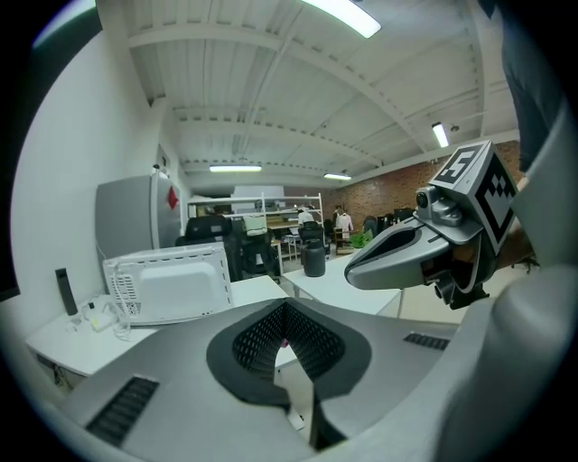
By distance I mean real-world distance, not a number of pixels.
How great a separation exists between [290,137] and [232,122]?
1156mm

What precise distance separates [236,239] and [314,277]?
0.72 m

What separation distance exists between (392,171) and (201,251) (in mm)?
5387

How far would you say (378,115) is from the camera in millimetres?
1774

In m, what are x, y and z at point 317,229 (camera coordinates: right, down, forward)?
(0.584, 0.019, 2.593)

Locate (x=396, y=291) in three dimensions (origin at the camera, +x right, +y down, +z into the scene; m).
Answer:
(0.476, 0.274, 0.471)

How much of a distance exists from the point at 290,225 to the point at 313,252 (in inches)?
120.26

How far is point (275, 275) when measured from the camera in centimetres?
271.1

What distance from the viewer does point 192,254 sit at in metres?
0.38

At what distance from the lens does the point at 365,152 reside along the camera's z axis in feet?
10.68

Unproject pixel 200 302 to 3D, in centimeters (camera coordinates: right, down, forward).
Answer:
(-28.3, 24.2, 36.6)

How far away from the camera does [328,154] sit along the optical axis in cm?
337.8

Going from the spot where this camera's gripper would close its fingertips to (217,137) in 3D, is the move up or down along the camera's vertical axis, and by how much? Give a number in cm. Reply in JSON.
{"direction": "up", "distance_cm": 187.1}

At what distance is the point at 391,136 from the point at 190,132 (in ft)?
14.03

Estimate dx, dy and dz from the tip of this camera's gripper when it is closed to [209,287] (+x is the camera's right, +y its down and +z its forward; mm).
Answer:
(-250, 132, 265)

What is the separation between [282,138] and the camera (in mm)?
2430

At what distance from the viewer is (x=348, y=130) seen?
2.37m

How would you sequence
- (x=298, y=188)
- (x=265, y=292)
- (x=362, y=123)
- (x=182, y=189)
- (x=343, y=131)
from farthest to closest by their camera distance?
(x=298, y=188), (x=182, y=189), (x=343, y=131), (x=362, y=123), (x=265, y=292)

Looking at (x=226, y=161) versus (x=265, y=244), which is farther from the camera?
(x=226, y=161)

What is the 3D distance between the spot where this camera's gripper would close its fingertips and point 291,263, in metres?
3.54

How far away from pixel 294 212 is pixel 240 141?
237.4cm

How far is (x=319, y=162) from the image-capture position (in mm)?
3911

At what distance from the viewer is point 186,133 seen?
185.6 cm

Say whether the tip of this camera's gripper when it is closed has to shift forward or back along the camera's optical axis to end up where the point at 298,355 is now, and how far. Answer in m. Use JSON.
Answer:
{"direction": "back", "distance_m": 0.033}

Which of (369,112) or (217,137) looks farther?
(217,137)

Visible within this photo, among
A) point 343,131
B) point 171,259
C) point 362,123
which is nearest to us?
point 171,259

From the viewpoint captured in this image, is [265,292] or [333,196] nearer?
[265,292]
